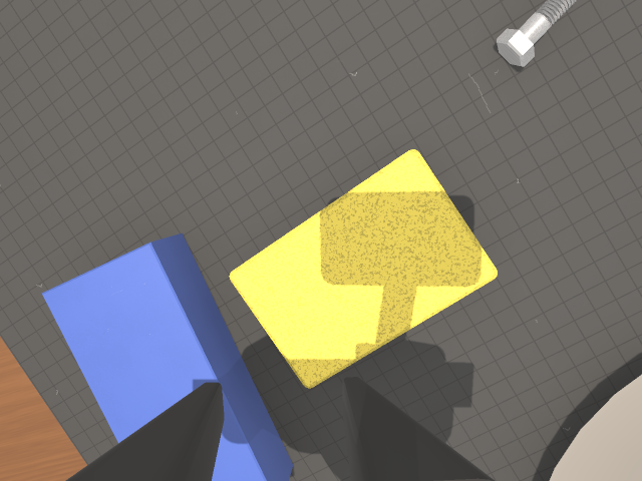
> From the camera, how far is the bolt at pixel 529,34? Use inches. Reply in plain English.
In camera coordinates, the bolt at pixel 529,34 has a depth of 7.8 inches.
> What's the camera's distance to the box at pixel 165,352? Use inches. Reply in plain English.
The estimated depth of the box at pixel 165,352 from the camera is 8.5 inches.
> Between pixel 464,172 and the sponge at pixel 363,271, what's the distance? Use inches. Reply in plain English.
Between pixel 464,172 and the sponge at pixel 363,271, the distance is 2.8 inches.
> camera distance: pixel 497,15 less than pixel 233,304?
Yes
> How far does the camera sit from pixel 335,302? Use inches. Reply in plain English.
As far as I can tell, pixel 335,302 is 8.4 inches from the camera.
